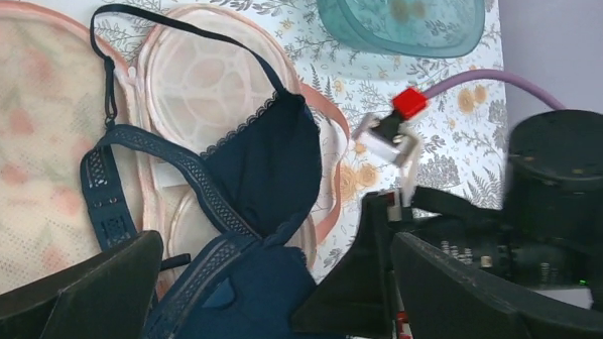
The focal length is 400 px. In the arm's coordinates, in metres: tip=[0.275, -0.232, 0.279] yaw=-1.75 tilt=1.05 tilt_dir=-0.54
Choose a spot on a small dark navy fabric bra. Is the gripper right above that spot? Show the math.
Small dark navy fabric bra: at (217, 332)
Spot straight below the gripper: (132, 228)
Offset right in the picture ≈ 0.045 m
Offset up in the picture ≈ -0.078 m
Picture right, in the arm's axes = (cos(yaw), sin(yaw)) = (cos(-1.75), sin(-1.75)) = (-0.178, -0.984)
Picture up, in the arm's axes = (-sin(yaw), cos(yaw)) = (0.984, -0.178)
Move = offset right × picture right + offset up × picture up = 0.045 × (-0.178, -0.984) + (-0.078) × (0.984, -0.178) = (-0.085, -0.030) m
New position = tip + move = (0.275, -0.232) + (-0.085, -0.030) = (0.190, -0.262) m
Length of the move = √((-0.085)² + (-0.030)²) = 0.090 m
Lined up (within 0.02 m)? 0.090 ≥ 0.02, so no
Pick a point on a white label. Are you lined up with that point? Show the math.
White label: at (167, 176)
Spot straight below the gripper: (132, 228)
Offset right in the picture ≈ 0.031 m
Offset up in the picture ≈ 0.050 m
Picture right, in the arm's axes = (cos(yaw), sin(yaw)) = (cos(-1.75), sin(-1.75)) = (-0.178, -0.984)
Picture up, in the arm's axes = (-sin(yaw), cos(yaw)) = (0.984, -0.178)
Move = offset right × picture right + offset up × picture up = 0.031 × (-0.178, -0.984) + 0.050 × (0.984, -0.178) = (0.044, -0.039) m
New position = tip + move = (0.275, -0.232) + (0.044, -0.039) = (0.319, -0.271) m
Length of the move = √(0.044² + (-0.039)²) = 0.059 m
Lined up (within 0.02 m)? 0.059 ≥ 0.02, so no
